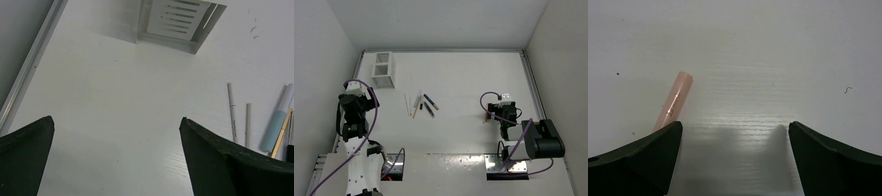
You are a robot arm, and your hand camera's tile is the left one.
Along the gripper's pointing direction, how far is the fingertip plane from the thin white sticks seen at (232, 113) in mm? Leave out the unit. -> 119
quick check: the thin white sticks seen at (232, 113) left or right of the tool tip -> right
